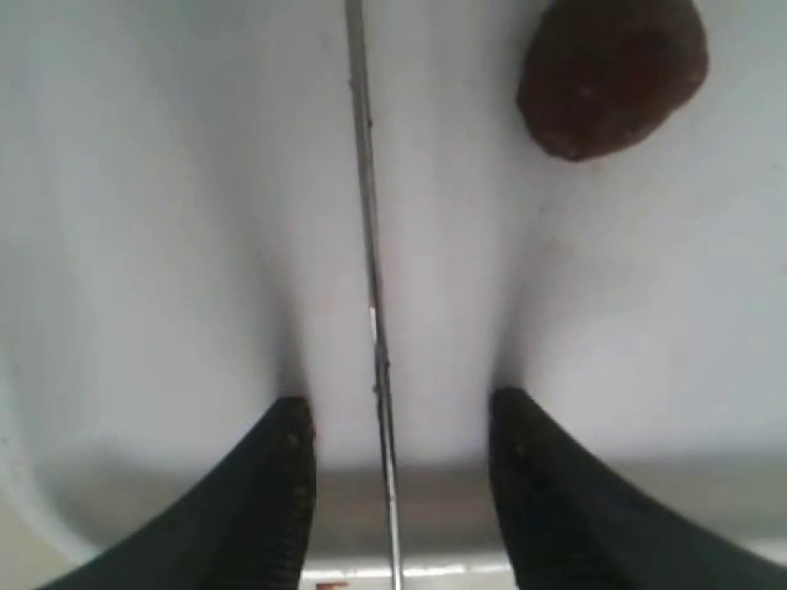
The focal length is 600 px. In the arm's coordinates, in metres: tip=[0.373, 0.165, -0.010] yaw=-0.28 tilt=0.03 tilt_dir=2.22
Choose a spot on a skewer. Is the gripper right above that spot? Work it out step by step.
Skewer: pixel (374, 296)
Going straight down, the gripper lands at: (399, 419)
Error right in the picture ≈ -0.006 m
Error up in the picture ≈ 0.027 m
Picture right, in the arm's axes = (cos(yaw), sin(yaw)) = (cos(-0.28), sin(-0.28)) = (0.961, -0.276)
Picture up, in the arm's axes = (-sin(yaw), cos(yaw)) = (0.276, 0.961)
Move = error right × picture right + error up × picture up = -0.006 × (0.961, -0.276) + 0.027 × (0.276, 0.961) = (0.002, 0.028) m
Target = tip + move = (0.373, 0.165) + (0.002, 0.028) = (0.375, 0.193) m
Distance to move = √(0.002² + 0.028²) = 0.028 m
Lined up (within 0.02 m)? 0.028 ≥ 0.02, so no
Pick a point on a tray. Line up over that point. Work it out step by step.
Tray: pixel (149, 184)
Going straight down, the gripper lands at: (399, 419)
Error right in the picture ≈ -0.048 m
Error up in the picture ≈ 0.049 m
Picture right, in the arm's axes = (cos(yaw), sin(yaw)) = (cos(-0.28), sin(-0.28)) = (0.961, -0.276)
Picture up, in the arm's axes = (-sin(yaw), cos(yaw)) = (0.276, 0.961)
Move = error right × picture right + error up × picture up = -0.048 × (0.961, -0.276) + 0.049 × (0.276, 0.961) = (-0.033, 0.060) m
Target = tip + move = (0.373, 0.165) + (-0.033, 0.060) = (0.340, 0.225) m
Distance to move = √((-0.033)² + 0.060²) = 0.068 m
Lined up before moving (within 0.02 m)? 0.068 ≥ 0.02, so no
